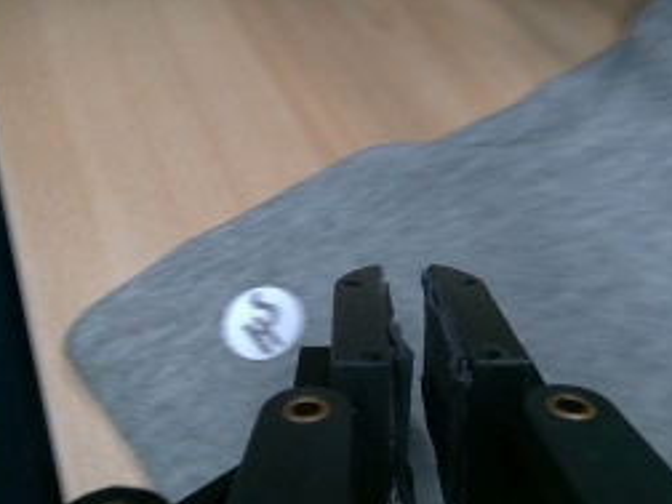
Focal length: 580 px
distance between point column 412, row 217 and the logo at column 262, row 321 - 0.045 m
